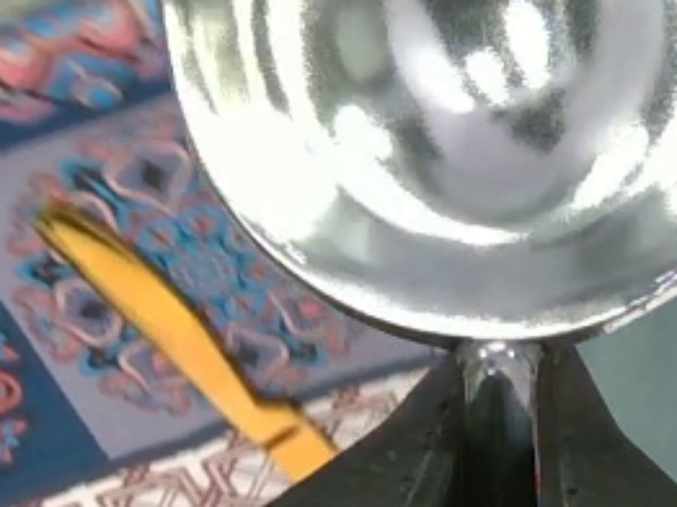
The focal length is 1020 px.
From where the camera stands, is the point at (x=40, y=464) or the point at (x=660, y=146) closer?
Answer:
the point at (x=660, y=146)
closer one? the point at (x=83, y=358) / the point at (x=427, y=53)
Answer:
the point at (x=427, y=53)
Depth reading at the point at (x=290, y=430)? In cm, please.
Answer:
around 36.3 cm
Camera-to-point at (x=21, y=270) range? In cm, please.
Answer:
around 32.7 cm
So how far away from us is the point at (x=16, y=334) in this picture? In cm, please.
Answer:
around 33.8 cm
